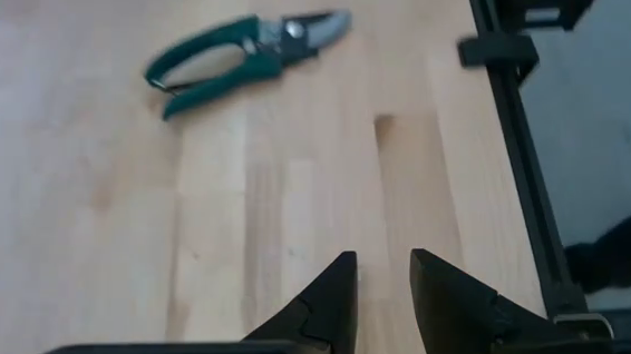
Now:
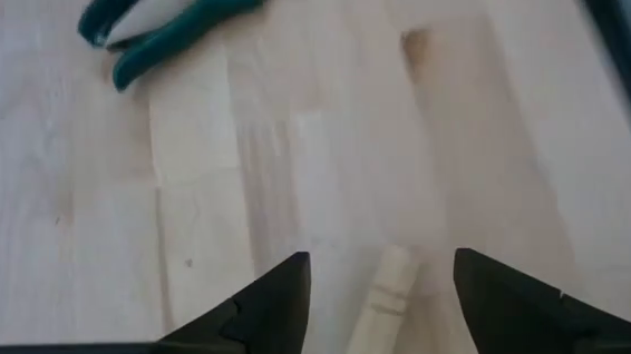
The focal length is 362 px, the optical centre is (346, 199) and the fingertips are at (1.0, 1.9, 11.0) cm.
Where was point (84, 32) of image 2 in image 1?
[146, 76]
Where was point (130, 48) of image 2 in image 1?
[179, 93]
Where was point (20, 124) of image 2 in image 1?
[78, 132]
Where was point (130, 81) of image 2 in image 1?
[172, 115]
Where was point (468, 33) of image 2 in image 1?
[421, 124]
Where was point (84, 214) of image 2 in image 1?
[117, 209]
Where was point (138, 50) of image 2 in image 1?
[185, 96]
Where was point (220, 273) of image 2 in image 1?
[217, 267]
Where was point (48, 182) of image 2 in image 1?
[92, 180]
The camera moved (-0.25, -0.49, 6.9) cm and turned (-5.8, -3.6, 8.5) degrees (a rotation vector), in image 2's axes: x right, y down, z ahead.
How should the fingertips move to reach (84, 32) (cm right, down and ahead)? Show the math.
Same point in image 1: (146, 76)
Lens distortion: small
Without the rotation = (146, 76) rotated by (5.8, 3.6, -8.5) degrees = (150, 69)
Disparity in x = 150 − 84 = 66 px
Pixels from centre = 150 − 346 = -196 px
Depth = (focal length × move right − pixels from centre × move ahead) ÷ disparity = (362 × (-0.25) − (-196) × 6.9) ÷ 66 = (-90.5 − (-1352.4)) ÷ 66 = 1261.9 ÷ 66 = 19.1 cm
Right of the camera ≈ -14.0 cm
Down from the camera ≈ -8.9 cm
Offset = (right, down, depth) − fingertips = (-14.0, -8.9, 19.1) − (1.0, 1.9, 11.0) = (-15.0, -10.8, 8.1) cm
Would the fingertips close on that exact spot? no
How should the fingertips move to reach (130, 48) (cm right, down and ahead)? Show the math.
Same point in image 1: (179, 93)
Lens distortion: small
Without the rotation = (179, 93) rotated by (5.8, 3.6, -8.5) degrees = (185, 80)
Disparity in x = 185 − 130 = 55 px
Pixels from centre = 185 − 346 = -161 px
Depth = (focal length × move right − pixels from centre × move ahead) ÷ disparity = (362 × (-0.25) − (-161) × 6.9) ÷ 55 = (-90.5 − (-1110.9)) ÷ 55 = 1020.4 ÷ 55 = 18.6 cm
Right of the camera = (x − centre x) × depth ÷ focal length = (130 − 346) × 18.6 ÷ 362 = -11.1 cm
Down from the camera = (y − centre y) × depth ÷ focal length = (48 − 199) × 18.6 ÷ 362 = -7.8 cm
Offset = (right, down, depth) − fingertips = (-11.1, -7.8, 18.6) − (1.0, 1.9, 11.0) = (-12.1, -9.7, 7.6) cm
Would the fingertips close on that exact spot? no
